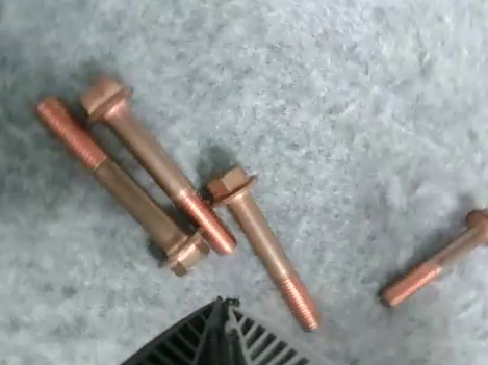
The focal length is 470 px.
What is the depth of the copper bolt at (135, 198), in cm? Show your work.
Real size ≈ 7.3 cm
Edges: (45, 98), (194, 263)
Apparent size = sqrt((194 - 45)^2 + (263 - 98)^2) = 222 px
Distance from the camera = focal length * real size / apparent size = 470 * 7.3 / 222 = 15.5 cm
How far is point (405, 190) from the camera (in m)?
0.22
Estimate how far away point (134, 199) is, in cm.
16.1
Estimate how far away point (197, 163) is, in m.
0.18
